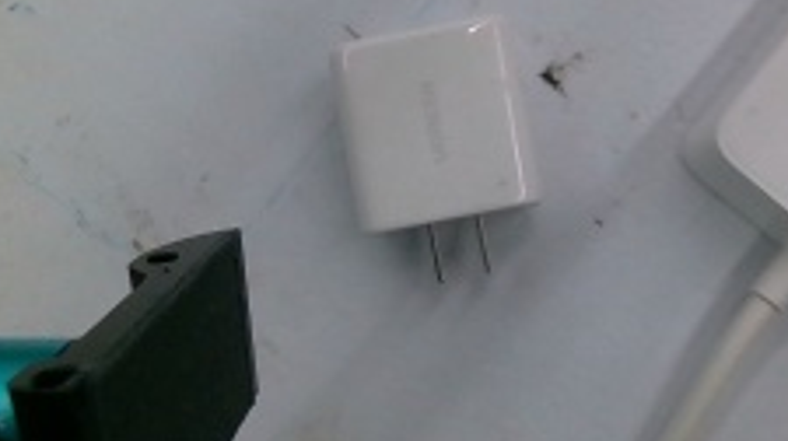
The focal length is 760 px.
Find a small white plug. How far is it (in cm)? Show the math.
Pixel: (436, 120)
Opposite edges: (351, 170), (527, 137)
Span in the image = sqrt((527 - 351)^2 + (170 - 137)^2) = 179 px
Real span: about 4.4 cm
Depth = focal length * real span / span in the image = 760 * 4.4 / 179 = 18.7 cm
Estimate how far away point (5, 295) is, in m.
0.215
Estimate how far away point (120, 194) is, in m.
0.215
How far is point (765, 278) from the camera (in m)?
0.201
